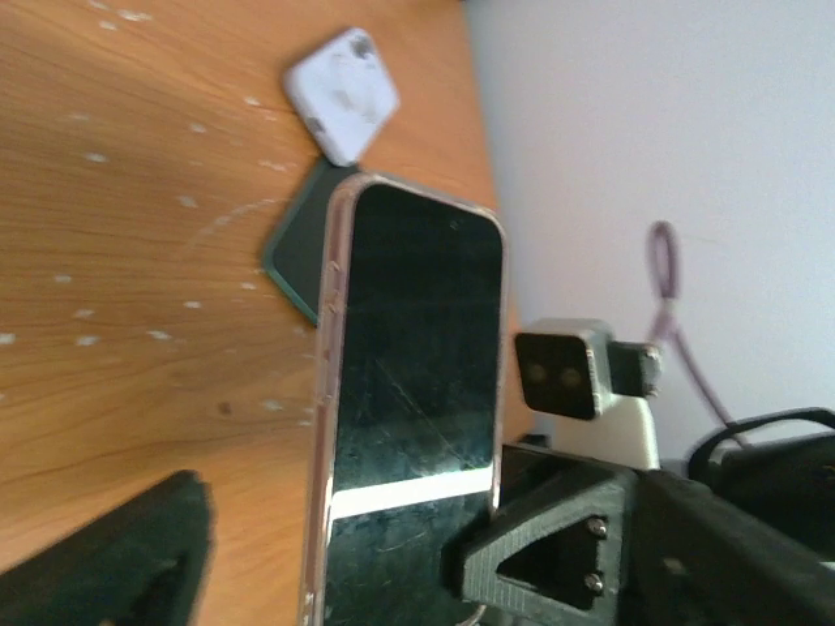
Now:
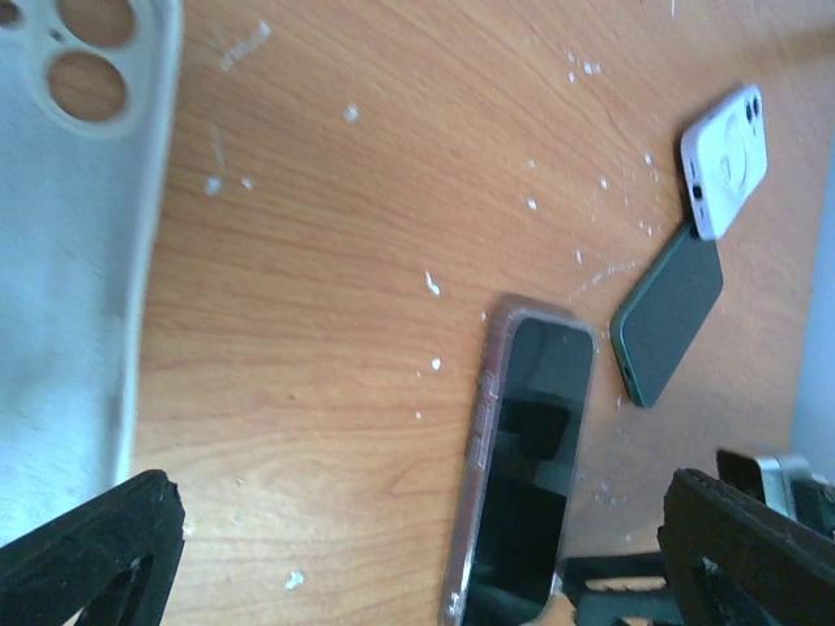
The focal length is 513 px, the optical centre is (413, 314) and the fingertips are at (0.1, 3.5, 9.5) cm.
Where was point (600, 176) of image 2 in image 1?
[188, 121]
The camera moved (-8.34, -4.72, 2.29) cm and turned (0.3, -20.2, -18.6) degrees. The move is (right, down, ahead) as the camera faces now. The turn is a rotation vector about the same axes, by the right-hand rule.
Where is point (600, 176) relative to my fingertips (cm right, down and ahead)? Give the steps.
In image 1: (188, 121)
Lens distortion: small
Corrected for the turn = (188, 121) rotated by (-0.3, 20.2, 18.6) degrees = (445, 107)
Parallax in x = 445 - 600 = -155 px
Pixels from centre = 445 - 413 = 32 px
Depth = (focal length * move right - pixels from centre * move ahead) / parallax = (513 * (-8.34) - 32 * 2.29) / (-155) = (-4278.42 - 73.28) / (-155) = -4351.7 / (-155) = 28.1 cm
Right of the camera: about 10.4 cm
Down from the camera: about -7.6 cm
From the fingertips = (right, down, depth) - fingertips = (10.4, -7.6, 28.1) - (0.1, 3.5, 9.5) = (10.3, -11.1, 18.6) cm
Would the fingertips close on that exact spot? no
